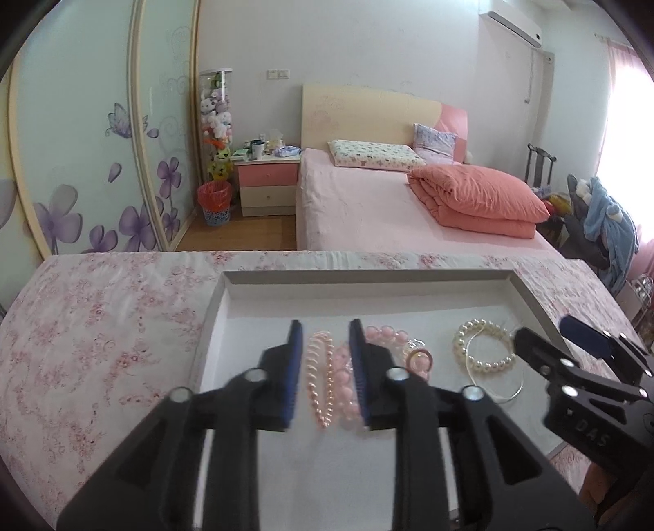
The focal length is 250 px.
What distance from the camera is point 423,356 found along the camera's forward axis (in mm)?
179

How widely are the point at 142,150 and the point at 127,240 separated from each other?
1.617ft

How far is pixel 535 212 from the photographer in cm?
93.9

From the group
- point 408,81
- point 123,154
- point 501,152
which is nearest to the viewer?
point 123,154

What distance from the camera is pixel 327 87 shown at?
157.7 cm

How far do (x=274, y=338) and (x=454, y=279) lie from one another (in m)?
0.19

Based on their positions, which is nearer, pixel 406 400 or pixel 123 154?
pixel 406 400

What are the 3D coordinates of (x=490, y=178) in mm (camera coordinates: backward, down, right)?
(-994, -436, 814)

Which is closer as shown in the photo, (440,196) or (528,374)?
(528,374)

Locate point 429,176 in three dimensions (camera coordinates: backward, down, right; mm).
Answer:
(-1145, -458, 527)

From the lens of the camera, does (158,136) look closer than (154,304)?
No

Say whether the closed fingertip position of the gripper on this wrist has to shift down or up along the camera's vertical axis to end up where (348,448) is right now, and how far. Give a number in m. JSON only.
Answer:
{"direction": "down", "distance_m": 0.085}

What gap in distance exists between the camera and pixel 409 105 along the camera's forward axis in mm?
1691

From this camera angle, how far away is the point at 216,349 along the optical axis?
175mm

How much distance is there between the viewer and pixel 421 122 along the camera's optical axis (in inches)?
69.73

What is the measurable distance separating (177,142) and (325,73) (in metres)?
1.23

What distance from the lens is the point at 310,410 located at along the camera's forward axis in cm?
15.4

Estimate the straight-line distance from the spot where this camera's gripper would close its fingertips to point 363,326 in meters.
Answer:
0.09

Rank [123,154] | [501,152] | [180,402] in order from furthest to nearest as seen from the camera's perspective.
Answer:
[501,152] → [123,154] → [180,402]

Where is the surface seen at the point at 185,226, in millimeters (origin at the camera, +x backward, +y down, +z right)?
(-1672, -301, -1061)

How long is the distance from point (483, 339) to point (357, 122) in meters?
1.98

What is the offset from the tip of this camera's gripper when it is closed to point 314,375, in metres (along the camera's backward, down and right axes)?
(-0.046, 0.047, -0.009)

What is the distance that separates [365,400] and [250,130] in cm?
213.9

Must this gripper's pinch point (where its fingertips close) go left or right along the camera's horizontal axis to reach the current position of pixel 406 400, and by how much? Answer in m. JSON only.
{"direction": "right", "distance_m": 0.025}

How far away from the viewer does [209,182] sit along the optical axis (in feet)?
5.77

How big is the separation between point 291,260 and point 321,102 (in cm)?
185.0

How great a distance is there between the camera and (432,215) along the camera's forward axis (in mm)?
1123
